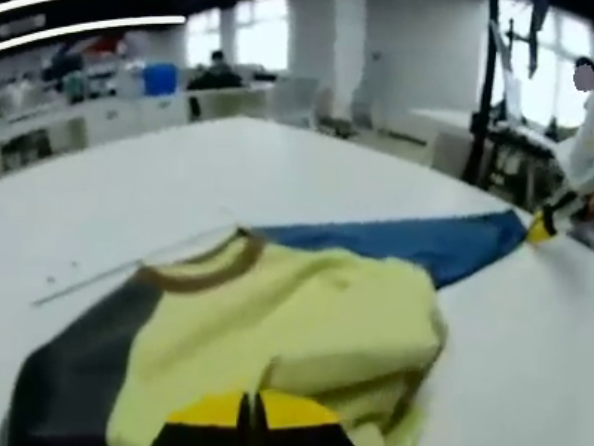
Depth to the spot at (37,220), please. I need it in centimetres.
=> 35.0 cm
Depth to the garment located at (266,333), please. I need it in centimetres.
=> 21.7 cm
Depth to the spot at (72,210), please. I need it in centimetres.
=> 38.2 cm
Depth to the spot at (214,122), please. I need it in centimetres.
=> 95.8 cm
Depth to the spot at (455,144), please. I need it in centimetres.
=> 173.9 cm
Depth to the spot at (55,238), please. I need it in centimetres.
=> 31.3 cm
